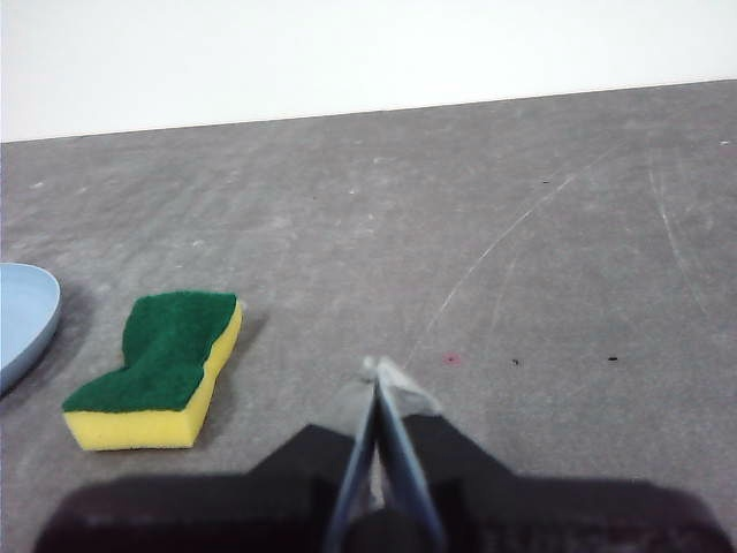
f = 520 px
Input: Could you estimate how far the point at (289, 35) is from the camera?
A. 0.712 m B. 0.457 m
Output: A.
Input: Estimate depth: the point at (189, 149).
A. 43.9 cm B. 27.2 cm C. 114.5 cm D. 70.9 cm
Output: D.
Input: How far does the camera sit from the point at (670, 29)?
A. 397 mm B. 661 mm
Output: B.
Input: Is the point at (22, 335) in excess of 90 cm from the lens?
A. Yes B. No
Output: B.
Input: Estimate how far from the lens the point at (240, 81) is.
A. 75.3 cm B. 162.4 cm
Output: A.
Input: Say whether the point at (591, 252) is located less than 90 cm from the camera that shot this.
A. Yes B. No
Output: A.
